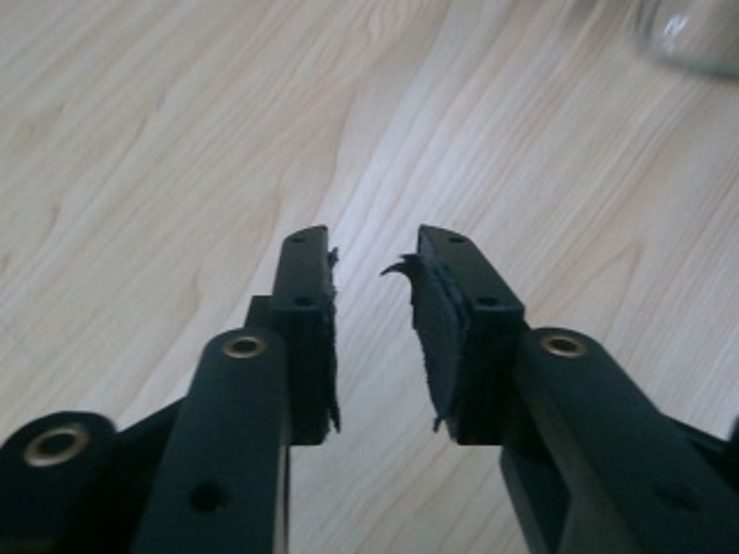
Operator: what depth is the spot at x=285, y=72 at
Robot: Close to 10 inches.
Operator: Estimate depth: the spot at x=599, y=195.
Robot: It's about 7 inches away.
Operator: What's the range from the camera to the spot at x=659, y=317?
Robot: 6 inches.
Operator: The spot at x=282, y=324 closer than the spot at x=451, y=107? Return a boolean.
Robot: true
